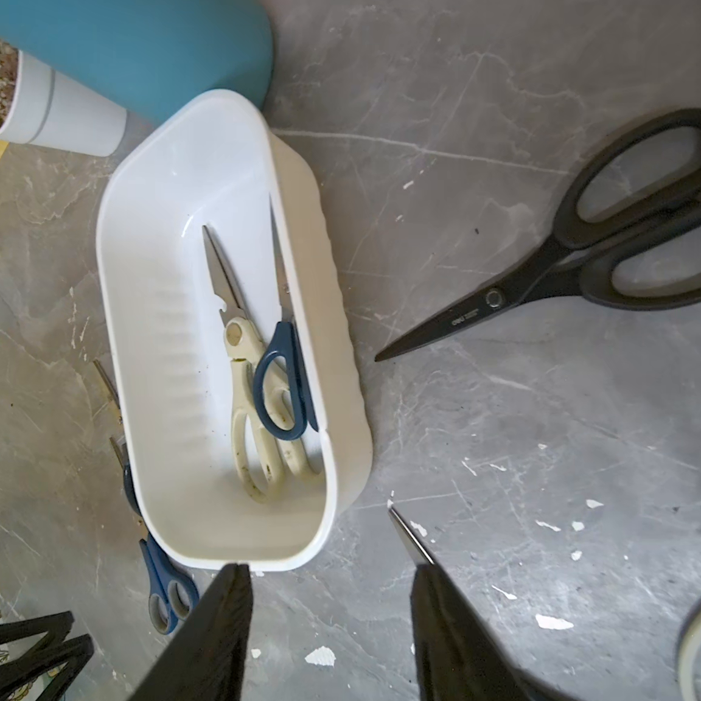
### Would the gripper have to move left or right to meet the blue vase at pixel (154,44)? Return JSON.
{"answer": "left"}

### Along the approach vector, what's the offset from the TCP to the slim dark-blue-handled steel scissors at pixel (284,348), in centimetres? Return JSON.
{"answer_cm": 17.2}

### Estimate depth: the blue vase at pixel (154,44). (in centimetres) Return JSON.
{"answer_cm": 21.4}

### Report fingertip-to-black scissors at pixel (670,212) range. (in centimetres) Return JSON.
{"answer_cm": 19.6}

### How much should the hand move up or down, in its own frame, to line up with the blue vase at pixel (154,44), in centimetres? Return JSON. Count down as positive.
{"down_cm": -12.6}

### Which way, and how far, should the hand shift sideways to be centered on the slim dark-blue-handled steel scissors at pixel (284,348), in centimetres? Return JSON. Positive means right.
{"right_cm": -2.4}

